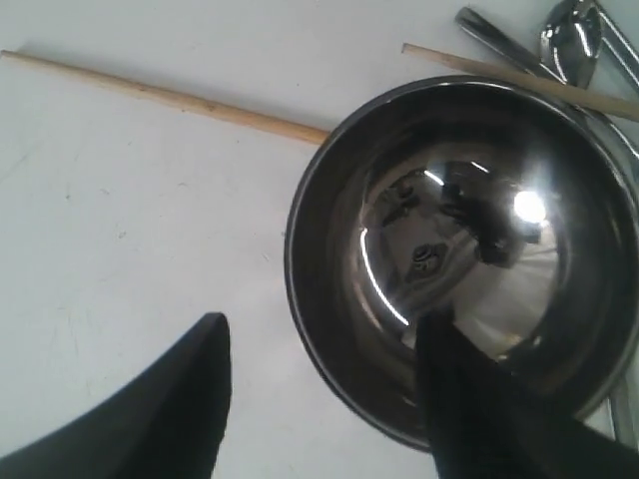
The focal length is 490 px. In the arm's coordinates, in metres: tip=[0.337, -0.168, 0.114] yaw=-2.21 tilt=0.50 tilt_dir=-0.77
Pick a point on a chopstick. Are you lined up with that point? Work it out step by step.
Chopstick: pixel (611, 105)
Where the gripper would land: (314, 332)
Error right in the picture ≈ 0.140 m
Error up in the picture ≈ 0.098 m
Picture right, in the arm's axes = (cos(yaw), sin(yaw)) = (cos(-2.21), sin(-2.21)) = (-0.597, -0.803)
Picture up, in the arm's axes = (-sin(yaw), cos(yaw)) = (0.803, -0.597)
Move = error right * picture right + error up * picture up = 0.140 * (-0.597, -0.803) + 0.098 * (0.803, -0.597) = (-0.005, -0.171) m
Goal = tip + move = (0.337, -0.168) + (-0.005, -0.171) = (0.332, -0.339) m
Length of the move = sqrt((-0.005)^2 + (-0.171)^2) = 0.171 m
Lined up (within 0.02 m)? 0.171 >= 0.02, so no
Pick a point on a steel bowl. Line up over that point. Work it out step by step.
Steel bowl: pixel (462, 192)
Where the gripper would land: (314, 332)
Error right in the picture ≈ 0.057 m
Error up in the picture ≈ 0.050 m
Picture right, in the arm's axes = (cos(yaw), sin(yaw)) = (cos(-2.21), sin(-2.21)) = (-0.597, -0.803)
Picture up, in the arm's axes = (-sin(yaw), cos(yaw)) = (0.803, -0.597)
Move = error right * picture right + error up * picture up = 0.057 * (-0.597, -0.803) + 0.050 * (0.803, -0.597) = (0.006, -0.076) m
Goal = tip + move = (0.337, -0.168) + (0.006, -0.076) = (0.343, -0.244) m
Length of the move = sqrt(0.006^2 + (-0.076)^2) = 0.076 m
Lined up before the move (within 0.02 m)? 0.076 >= 0.02, so no
